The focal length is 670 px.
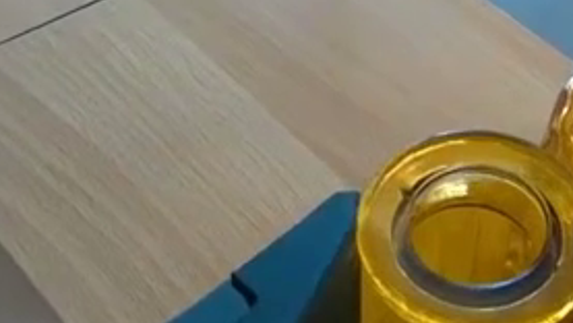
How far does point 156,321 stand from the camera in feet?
0.626

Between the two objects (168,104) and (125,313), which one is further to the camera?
(168,104)

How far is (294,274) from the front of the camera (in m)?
0.078

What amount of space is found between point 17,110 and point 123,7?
2.15 inches

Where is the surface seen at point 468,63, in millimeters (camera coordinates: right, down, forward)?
(70, -38, 249)

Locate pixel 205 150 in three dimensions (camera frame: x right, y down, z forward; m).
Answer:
(-0.024, -0.004, 0.222)

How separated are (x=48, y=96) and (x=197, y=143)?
5.0 centimetres

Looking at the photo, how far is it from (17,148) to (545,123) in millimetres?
174

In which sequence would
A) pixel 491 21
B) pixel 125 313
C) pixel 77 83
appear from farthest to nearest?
pixel 491 21 > pixel 77 83 > pixel 125 313

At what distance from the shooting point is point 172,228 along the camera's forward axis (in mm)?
206

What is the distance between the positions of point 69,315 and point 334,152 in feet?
0.292

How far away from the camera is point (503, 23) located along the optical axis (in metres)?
0.262

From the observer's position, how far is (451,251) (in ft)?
0.322

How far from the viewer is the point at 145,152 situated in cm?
22.1

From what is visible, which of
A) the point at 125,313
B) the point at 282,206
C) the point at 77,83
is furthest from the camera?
the point at 77,83

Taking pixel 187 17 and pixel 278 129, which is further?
pixel 187 17

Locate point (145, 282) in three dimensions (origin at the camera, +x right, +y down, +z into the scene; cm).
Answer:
(-3.7, 3.2, 19.7)

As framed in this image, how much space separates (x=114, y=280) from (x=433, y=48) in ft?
0.453

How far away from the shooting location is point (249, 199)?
0.212m

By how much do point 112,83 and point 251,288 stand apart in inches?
6.81

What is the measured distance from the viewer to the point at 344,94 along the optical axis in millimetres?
238

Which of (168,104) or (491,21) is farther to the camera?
(491,21)

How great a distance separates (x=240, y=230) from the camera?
20.6 cm
